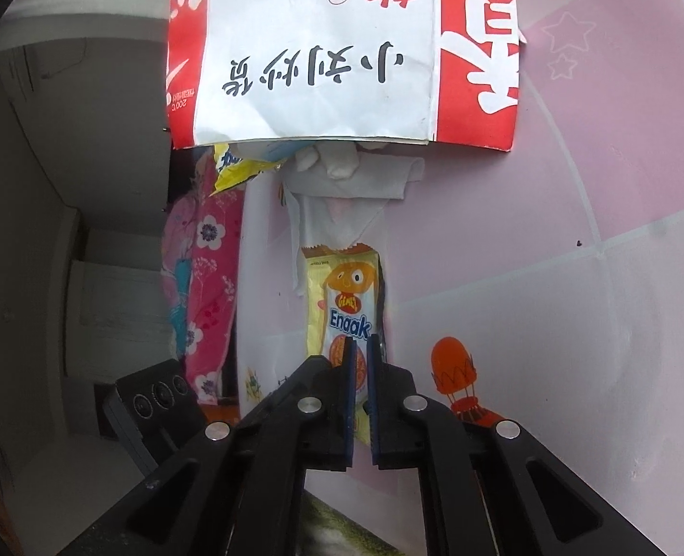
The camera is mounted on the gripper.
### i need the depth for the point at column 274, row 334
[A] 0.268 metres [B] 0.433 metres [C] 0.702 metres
[A]

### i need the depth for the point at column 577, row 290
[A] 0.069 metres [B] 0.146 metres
[A]

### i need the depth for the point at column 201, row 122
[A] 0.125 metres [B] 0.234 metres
[A]

